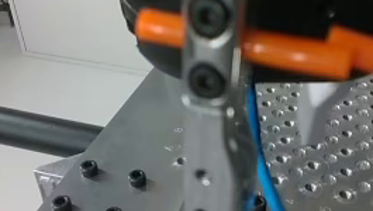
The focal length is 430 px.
Pixel [88, 2]: more than 4 ft from the lens or not? Reply YES or NO. YES
Pixel [52, 123]: more than 0.9 ft from the lens or not? Reply YES or NO. YES
Pixel [75, 187]: more than 2 ft from the lens or not? Reply YES or NO. NO
Pixel [117, 31]: more than 10 ft from the lens or not? Reply YES or NO. NO
Pixel [51, 71]: more than 2.4 ft from the lens or not? Reply YES or NO. YES
